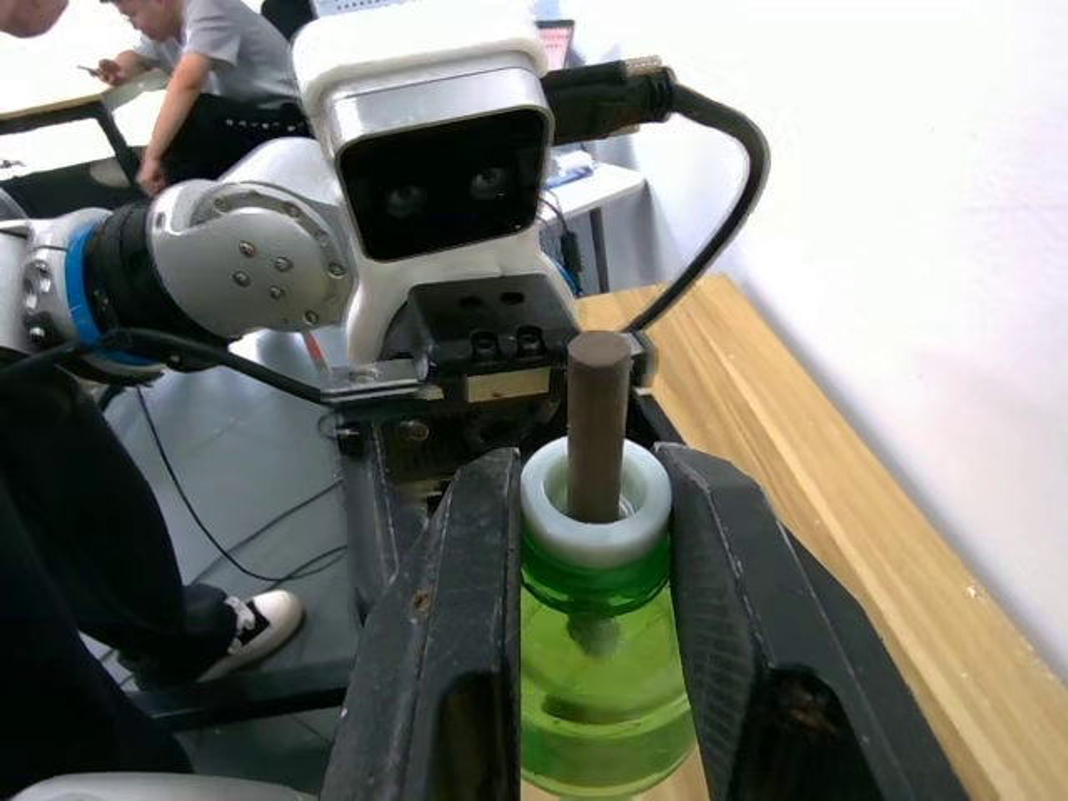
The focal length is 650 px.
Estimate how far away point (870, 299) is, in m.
0.461
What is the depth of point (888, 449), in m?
0.464
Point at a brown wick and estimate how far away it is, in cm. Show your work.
Location: (599, 419)
Opposite edges: (599, 331), (599, 521)
Apparent span = 521 − 331 = 190 px
Real span ≈ 2.5 cm
Depth = focal length × real span ÷ apparent span = 650 × 2.5 ÷ 190 = 8.6 cm
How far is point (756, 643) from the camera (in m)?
0.061
